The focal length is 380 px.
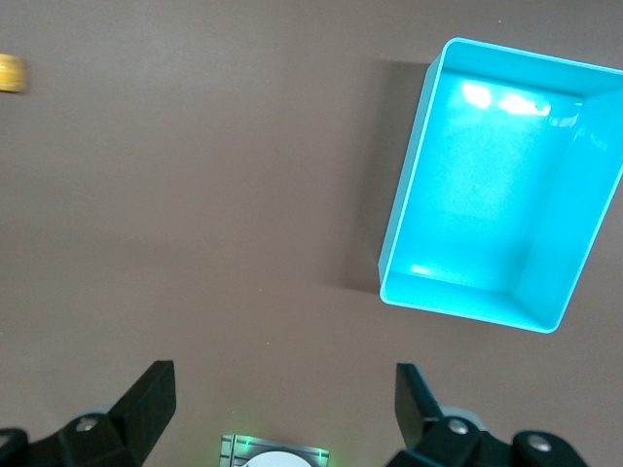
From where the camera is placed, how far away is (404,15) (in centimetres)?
49.4

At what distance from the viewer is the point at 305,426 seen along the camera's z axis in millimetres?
667

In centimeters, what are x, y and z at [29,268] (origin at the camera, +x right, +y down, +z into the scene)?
(-46.0, 5.3, 60.3)

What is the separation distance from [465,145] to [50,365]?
0.77m

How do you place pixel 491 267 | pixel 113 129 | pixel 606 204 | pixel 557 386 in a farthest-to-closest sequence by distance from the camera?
pixel 557 386
pixel 491 267
pixel 113 129
pixel 606 204

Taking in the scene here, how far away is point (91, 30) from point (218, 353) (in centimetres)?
51.6

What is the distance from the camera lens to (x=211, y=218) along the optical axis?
573 millimetres

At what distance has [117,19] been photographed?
1.658 feet

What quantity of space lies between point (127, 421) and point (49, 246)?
0.60 m

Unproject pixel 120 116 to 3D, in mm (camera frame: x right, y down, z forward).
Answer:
(-279, -171, 538)

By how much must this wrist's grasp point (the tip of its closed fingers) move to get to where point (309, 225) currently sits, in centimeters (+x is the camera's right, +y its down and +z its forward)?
(0.4, -7.5, 40.8)

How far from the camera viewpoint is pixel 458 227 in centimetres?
56.6

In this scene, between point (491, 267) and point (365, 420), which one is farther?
point (365, 420)

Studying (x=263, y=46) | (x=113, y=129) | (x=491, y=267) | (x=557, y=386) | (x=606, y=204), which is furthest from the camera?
(x=557, y=386)

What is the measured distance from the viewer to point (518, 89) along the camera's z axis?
20.17 inches

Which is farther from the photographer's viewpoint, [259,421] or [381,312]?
[259,421]

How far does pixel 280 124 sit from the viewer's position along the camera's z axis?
53.5cm

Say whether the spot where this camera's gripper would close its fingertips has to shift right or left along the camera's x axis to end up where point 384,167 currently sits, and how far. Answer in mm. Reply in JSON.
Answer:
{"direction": "right", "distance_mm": 112}

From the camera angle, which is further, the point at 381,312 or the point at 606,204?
the point at 381,312

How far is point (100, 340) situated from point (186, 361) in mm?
149

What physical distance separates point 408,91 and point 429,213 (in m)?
0.18

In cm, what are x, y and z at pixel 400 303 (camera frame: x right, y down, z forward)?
(11.0, 8.6, 47.6)

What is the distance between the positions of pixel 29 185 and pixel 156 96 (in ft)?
0.80

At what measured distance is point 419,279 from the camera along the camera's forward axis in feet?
1.88

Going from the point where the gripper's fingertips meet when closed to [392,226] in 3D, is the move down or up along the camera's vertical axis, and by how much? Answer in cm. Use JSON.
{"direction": "up", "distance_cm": 7.2}

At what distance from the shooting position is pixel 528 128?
52.5 cm

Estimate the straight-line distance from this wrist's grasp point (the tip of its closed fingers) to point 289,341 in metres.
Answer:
0.48
